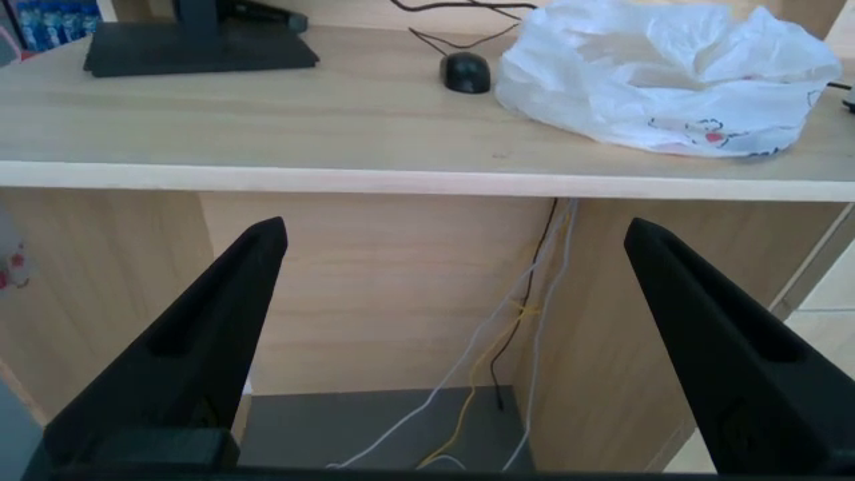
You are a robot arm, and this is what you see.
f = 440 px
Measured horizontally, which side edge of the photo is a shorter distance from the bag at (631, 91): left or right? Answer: Right.
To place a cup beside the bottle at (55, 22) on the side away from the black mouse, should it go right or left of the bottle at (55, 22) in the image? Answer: Left.
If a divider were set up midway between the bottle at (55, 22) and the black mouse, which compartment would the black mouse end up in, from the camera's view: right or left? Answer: Right.
